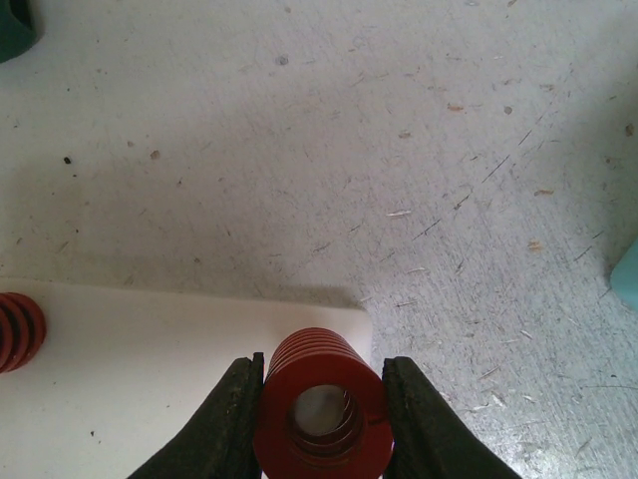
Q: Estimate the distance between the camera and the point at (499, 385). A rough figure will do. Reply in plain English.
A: 16 cm.
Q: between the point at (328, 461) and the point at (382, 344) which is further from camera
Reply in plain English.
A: The point at (382, 344).
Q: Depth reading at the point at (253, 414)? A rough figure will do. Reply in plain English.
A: Somewhere near 7 cm.
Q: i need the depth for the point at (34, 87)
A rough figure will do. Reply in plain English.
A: I'd estimate 17 cm.
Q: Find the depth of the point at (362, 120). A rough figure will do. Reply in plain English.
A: I'd estimate 17 cm.
